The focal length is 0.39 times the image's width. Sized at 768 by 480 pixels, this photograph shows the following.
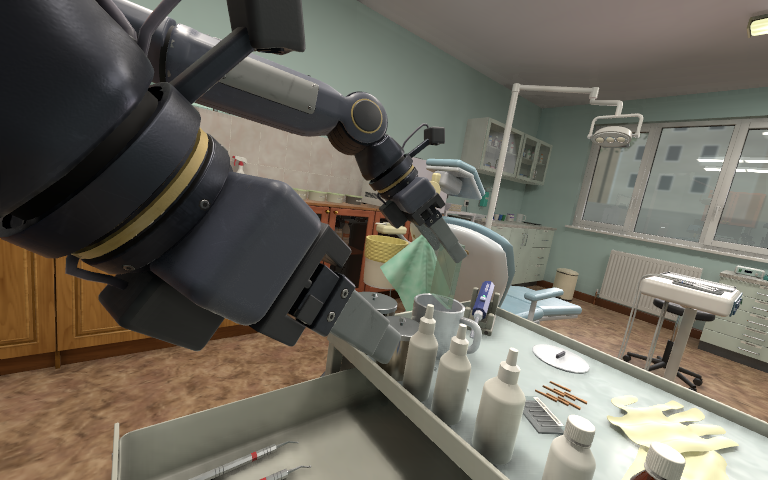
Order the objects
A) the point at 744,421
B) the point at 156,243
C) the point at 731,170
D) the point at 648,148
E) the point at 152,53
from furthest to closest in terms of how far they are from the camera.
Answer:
1. the point at 648,148
2. the point at 731,170
3. the point at 744,421
4. the point at 152,53
5. the point at 156,243

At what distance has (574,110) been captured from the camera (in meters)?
4.27

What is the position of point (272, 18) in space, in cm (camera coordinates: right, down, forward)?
(-4.4, -8.8, 12.6)

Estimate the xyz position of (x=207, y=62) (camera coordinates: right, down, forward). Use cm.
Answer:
(-6.6, -6.7, 11.9)

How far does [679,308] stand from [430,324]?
2.69 meters

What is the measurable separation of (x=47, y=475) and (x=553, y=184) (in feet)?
16.81

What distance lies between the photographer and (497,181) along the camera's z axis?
257.9cm

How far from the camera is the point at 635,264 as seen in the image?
143.93 inches

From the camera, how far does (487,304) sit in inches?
24.78

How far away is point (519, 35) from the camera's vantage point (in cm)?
273.6

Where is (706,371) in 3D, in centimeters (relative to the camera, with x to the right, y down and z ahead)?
(259.4, 105.8, 255.6)

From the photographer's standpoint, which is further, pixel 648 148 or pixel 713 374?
pixel 648 148

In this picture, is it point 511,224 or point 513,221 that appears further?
point 513,221

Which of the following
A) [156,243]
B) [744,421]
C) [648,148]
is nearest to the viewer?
[156,243]

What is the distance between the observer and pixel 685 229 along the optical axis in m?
4.69

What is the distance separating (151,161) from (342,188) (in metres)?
2.82

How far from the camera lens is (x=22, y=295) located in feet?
4.49

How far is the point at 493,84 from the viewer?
3829mm

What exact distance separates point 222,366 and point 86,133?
194.3cm

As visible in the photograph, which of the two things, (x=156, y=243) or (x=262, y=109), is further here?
(x=262, y=109)

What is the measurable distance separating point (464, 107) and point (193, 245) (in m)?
3.94

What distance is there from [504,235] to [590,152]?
71.65 inches

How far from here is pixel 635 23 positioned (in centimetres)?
233.7
